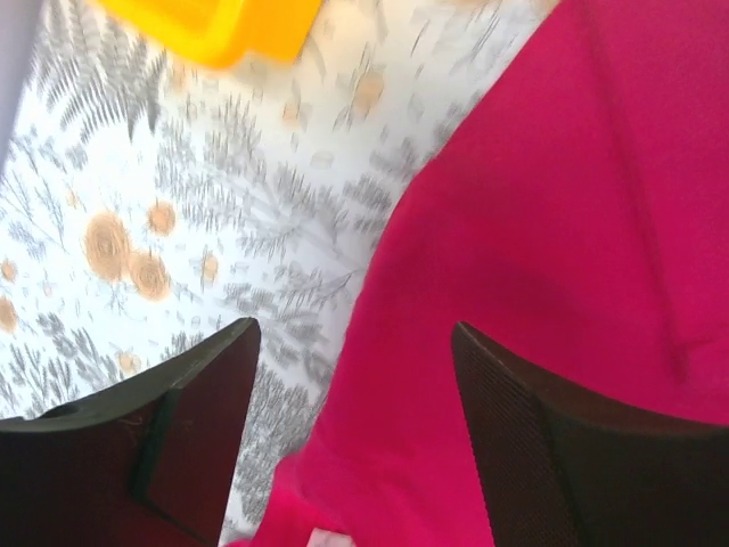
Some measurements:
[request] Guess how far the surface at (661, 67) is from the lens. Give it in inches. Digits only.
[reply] 6.1
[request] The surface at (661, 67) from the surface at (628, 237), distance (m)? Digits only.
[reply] 0.060
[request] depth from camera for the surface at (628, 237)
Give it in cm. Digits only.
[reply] 16.6
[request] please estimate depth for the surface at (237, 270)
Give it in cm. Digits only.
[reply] 24.9
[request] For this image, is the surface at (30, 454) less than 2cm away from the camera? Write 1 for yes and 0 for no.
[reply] 0
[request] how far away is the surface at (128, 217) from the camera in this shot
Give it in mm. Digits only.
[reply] 279
